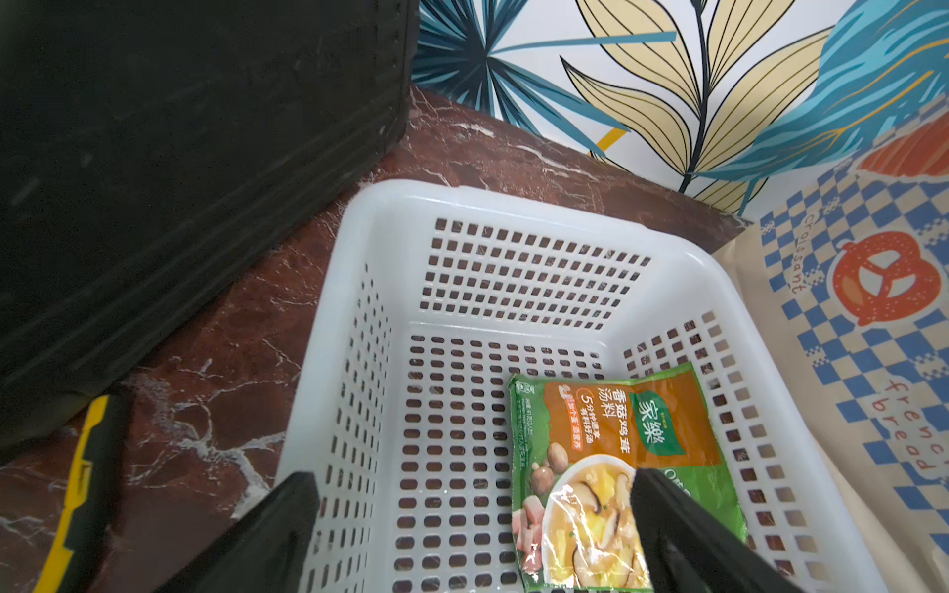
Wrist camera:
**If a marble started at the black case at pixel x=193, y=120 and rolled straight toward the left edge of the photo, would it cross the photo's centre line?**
No.

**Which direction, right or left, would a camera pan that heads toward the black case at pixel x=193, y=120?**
Left.

